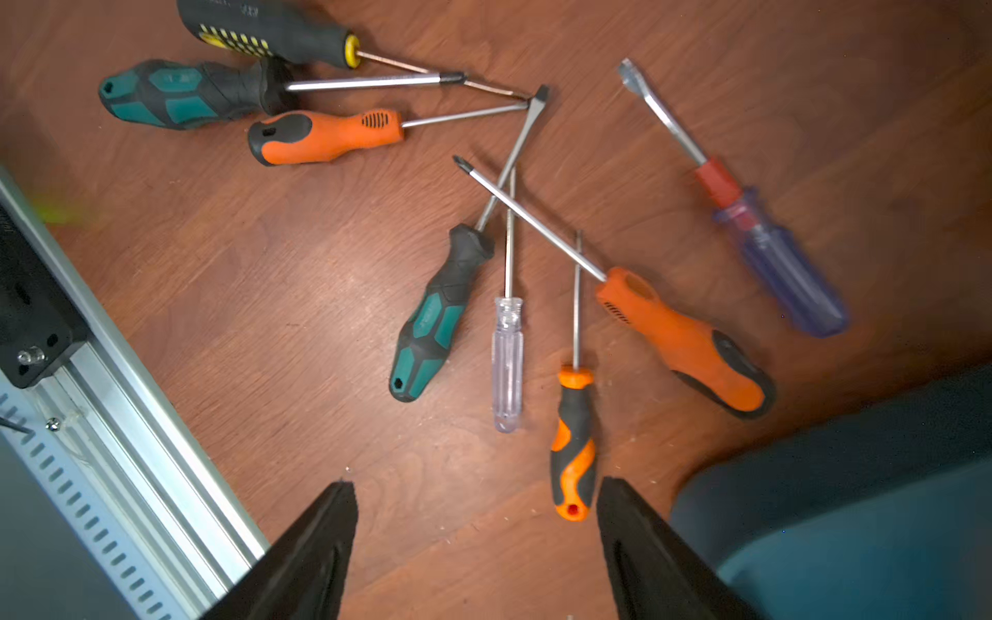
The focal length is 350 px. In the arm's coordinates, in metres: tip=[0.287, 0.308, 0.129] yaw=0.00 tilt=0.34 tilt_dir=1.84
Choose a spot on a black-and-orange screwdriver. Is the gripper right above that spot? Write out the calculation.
Black-and-orange screwdriver: pixel (573, 448)
Where the gripper would land: (503, 373)
Offset right in the image ≈ 0.039 m
Offset up in the image ≈ -0.034 m
Image right, in the arm's axes = (cos(yaw), sin(yaw)) = (cos(0.00), sin(0.00)) = (1.000, 0.000)
Image up, in the arm's axes = (-sin(yaw), cos(yaw)) = (0.000, 1.000)
Move = offset right · image right + offset up · image up = 0.039 · (1.000, 0.000) + (-0.034) · (0.000, 1.000) = (0.039, -0.034) m
New position = tip + move = (0.287, 0.308) + (0.039, -0.034) = (0.326, 0.274) m
Length of the move = √(0.039² + (-0.034)²) = 0.052 m
Lined up (within 0.02 m)? 0.052 ≥ 0.02, so no
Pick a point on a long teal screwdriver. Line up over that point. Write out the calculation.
Long teal screwdriver: pixel (429, 330)
Where the gripper would land: (503, 373)
Offset right in the image ≈ -0.038 m
Offset up in the image ≈ 0.026 m
Image right, in the arm's axes = (cos(yaw), sin(yaw)) = (cos(0.00), sin(0.00)) = (1.000, 0.000)
Image up, in the arm's axes = (-sin(yaw), cos(yaw)) = (0.000, 1.000)
Move = offset right · image right + offset up · image up = -0.038 · (1.000, 0.000) + 0.026 · (0.000, 1.000) = (-0.038, 0.026) m
New position = tip + move = (0.287, 0.308) + (-0.038, 0.026) = (0.249, 0.334) m
Length of the move = √((-0.038)² + 0.026²) = 0.046 m
Lined up before the move (within 0.02 m)? 0.046 ≥ 0.02, so no
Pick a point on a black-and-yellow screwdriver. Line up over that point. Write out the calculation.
Black-and-yellow screwdriver: pixel (260, 29)
Where the gripper would land: (503, 373)
Offset right in the image ≈ -0.126 m
Offset up in the image ≈ 0.168 m
Image right, in the arm's axes = (cos(yaw), sin(yaw)) = (cos(0.00), sin(0.00)) = (1.000, 0.000)
Image up, in the arm's axes = (-sin(yaw), cos(yaw)) = (0.000, 1.000)
Move = offset right · image right + offset up · image up = -0.126 · (1.000, 0.000) + 0.168 · (0.000, 1.000) = (-0.126, 0.168) m
New position = tip + move = (0.287, 0.308) + (-0.126, 0.168) = (0.161, 0.476) m
Length of the move = √((-0.126)² + 0.168²) = 0.210 m
Lined up before the move (within 0.02 m)? 0.210 ≥ 0.02, so no
